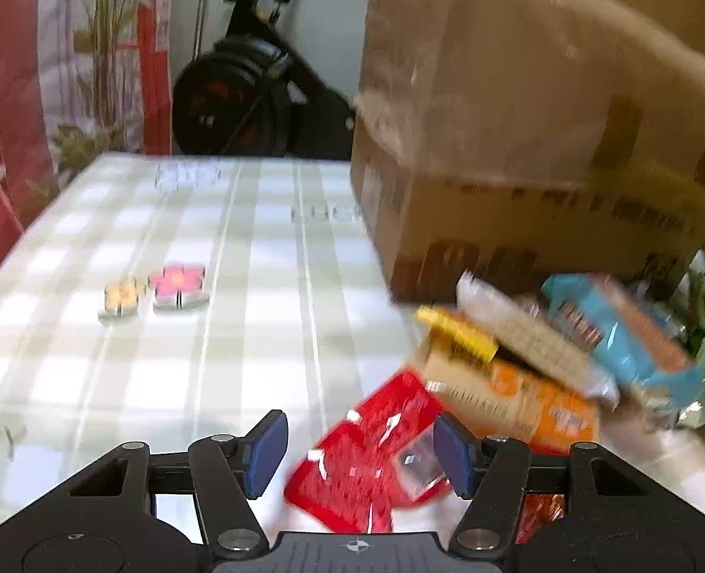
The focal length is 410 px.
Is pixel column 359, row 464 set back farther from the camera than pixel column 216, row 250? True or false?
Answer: false
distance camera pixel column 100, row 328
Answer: It's 8.9 in away.
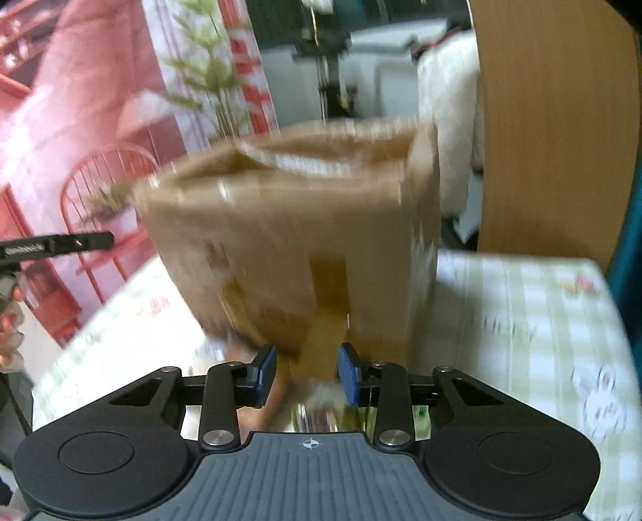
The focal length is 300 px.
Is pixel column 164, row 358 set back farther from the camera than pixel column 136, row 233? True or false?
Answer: false
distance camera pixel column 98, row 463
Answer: It's 1.5 in away.
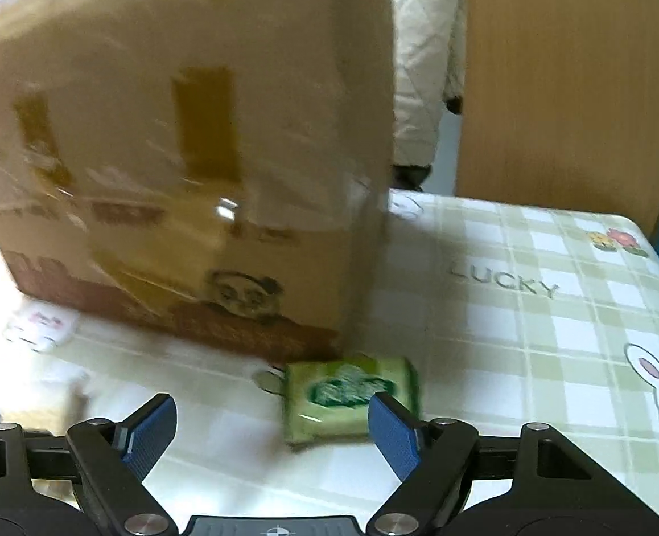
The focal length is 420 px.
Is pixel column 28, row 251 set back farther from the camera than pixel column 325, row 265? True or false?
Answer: true
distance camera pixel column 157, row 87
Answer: It's 6.4 in away.
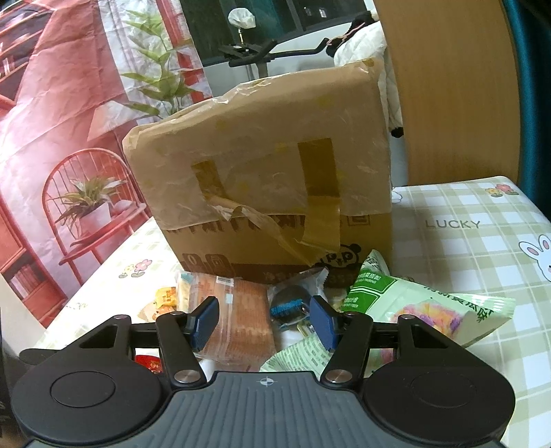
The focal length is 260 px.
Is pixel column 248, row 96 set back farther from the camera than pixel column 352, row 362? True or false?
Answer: true
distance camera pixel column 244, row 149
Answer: It's 8.7 in away.
